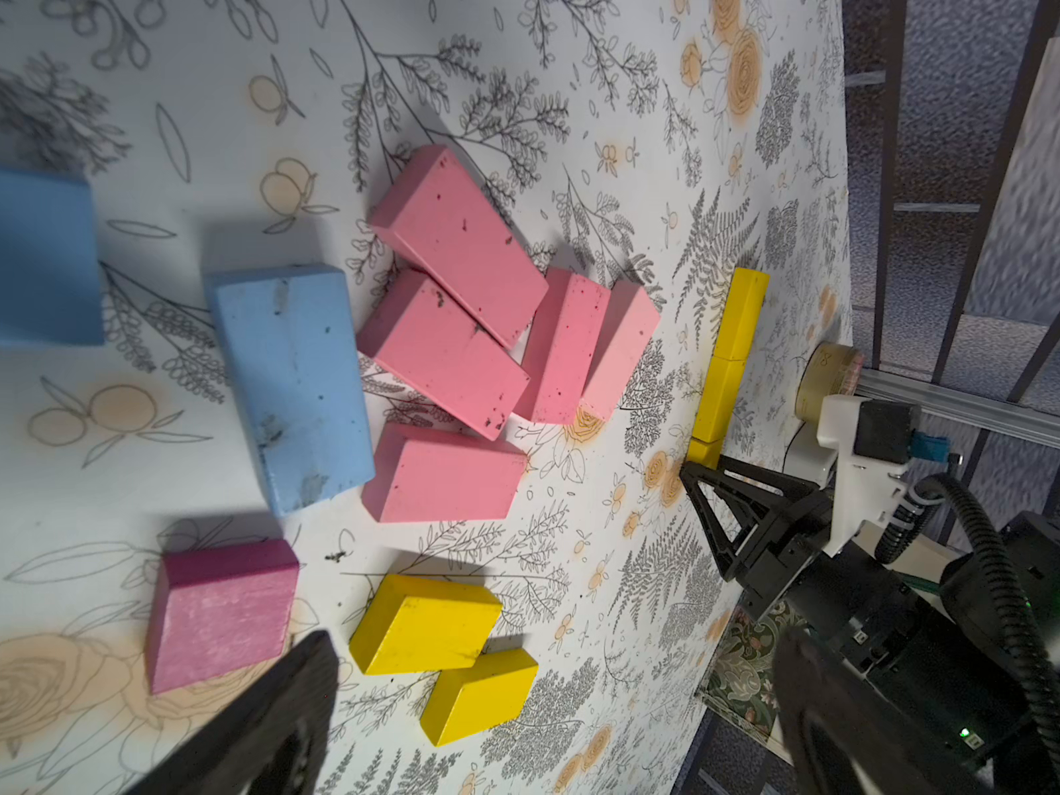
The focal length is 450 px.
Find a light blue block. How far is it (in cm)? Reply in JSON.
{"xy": [291, 385], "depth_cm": 11.4}
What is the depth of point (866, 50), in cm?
36.7
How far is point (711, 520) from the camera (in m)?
0.338
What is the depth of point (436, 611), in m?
0.178
